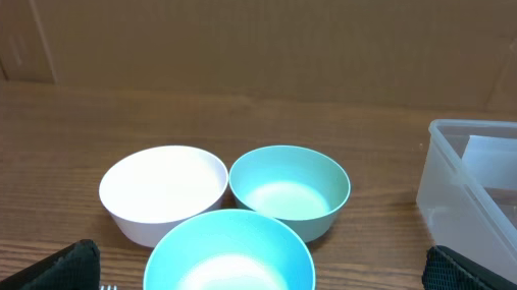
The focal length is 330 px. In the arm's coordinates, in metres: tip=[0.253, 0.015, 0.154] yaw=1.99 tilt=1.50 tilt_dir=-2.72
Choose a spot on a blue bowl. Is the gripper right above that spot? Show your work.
Blue bowl: pixel (228, 273)
Spot straight below the gripper: below the picture
Gap right in the picture: about -0.021 m
Gap up in the picture: about 0.119 m
Picture right, in the arm's axes = (cos(yaw), sin(yaw)) = (cos(1.99), sin(1.99)) = (-0.407, 0.913)
Picture up, in the arm's axes = (-sin(yaw), cos(yaw)) = (-0.913, -0.407)
Move = gap right * picture right + gap up * picture up = -0.021 * (-0.407, 0.913) + 0.119 * (-0.913, -0.407) = (-0.100, -0.068) m
New position = tip + move = (0.253, 0.015) + (-0.100, -0.068) = (0.153, -0.053) m
Length of the move = sqrt((-0.100)^2 + (-0.068)^2) = 0.121 m
Lined up (within 0.02 m)? 0.121 >= 0.02, so no
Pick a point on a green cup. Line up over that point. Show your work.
Green cup: pixel (290, 183)
Spot straight below the gripper: below the picture
Gap right in the picture: about 0.038 m
Gap up in the picture: about 0.244 m
Picture right, in the arm's axes = (cos(yaw), sin(yaw)) = (cos(1.99), sin(1.99)) = (-0.407, 0.913)
Picture up, in the arm's axes = (-sin(yaw), cos(yaw)) = (-0.913, -0.407)
Move = gap right * picture right + gap up * picture up = 0.038 * (-0.407, 0.913) + 0.244 * (-0.913, -0.407) = (-0.238, -0.065) m
New position = tip + move = (0.253, 0.015) + (-0.238, -0.065) = (0.015, -0.050) m
Length of the move = sqrt((-0.238)^2 + (-0.065)^2) = 0.247 m
Lined up before moving (within 0.02 m)? 0.247 >= 0.02, so no
